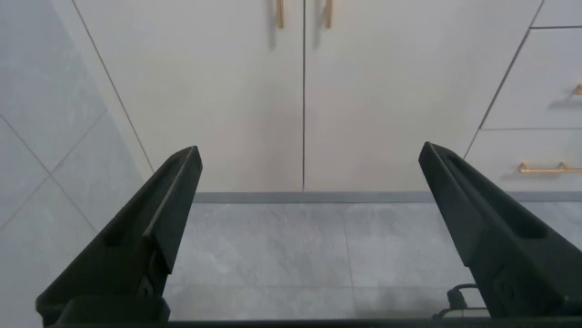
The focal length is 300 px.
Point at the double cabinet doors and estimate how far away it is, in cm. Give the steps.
Pixel: (227, 91)
Endpoints: (120, 96), (493, 96)
Size in the image = 493 - 120 = 373 px
Physical size ≈ 72.2 cm
Distance from the camera = focal length · physical size / size in the image = 300 · 72.2 / 373 = 58.1 cm
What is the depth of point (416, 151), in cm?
68.1
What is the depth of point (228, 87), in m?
0.56
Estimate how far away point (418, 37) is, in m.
0.49
